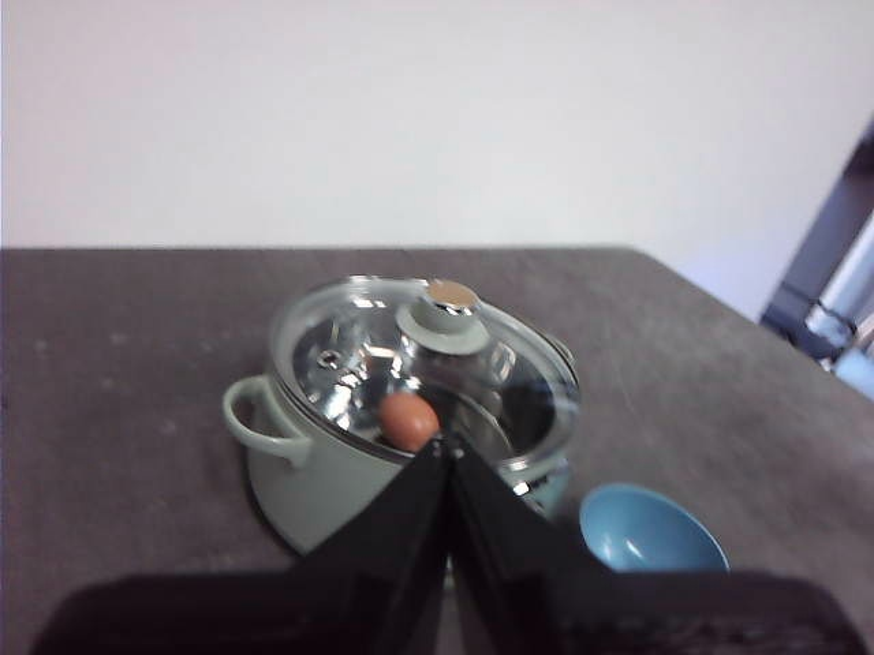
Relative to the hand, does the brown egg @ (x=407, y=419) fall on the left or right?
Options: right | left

left

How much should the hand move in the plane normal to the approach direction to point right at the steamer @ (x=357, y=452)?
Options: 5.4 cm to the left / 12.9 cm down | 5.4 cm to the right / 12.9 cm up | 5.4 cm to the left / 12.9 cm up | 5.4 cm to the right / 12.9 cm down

5.4 cm to the left / 12.9 cm down

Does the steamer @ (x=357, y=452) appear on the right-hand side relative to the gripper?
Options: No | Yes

No

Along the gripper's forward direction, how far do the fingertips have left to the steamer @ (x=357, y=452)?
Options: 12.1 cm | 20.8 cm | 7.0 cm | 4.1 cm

20.8 cm

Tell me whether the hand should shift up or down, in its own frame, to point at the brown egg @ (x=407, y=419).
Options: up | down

down

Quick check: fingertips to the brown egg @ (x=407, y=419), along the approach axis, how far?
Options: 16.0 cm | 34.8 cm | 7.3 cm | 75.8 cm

34.8 cm

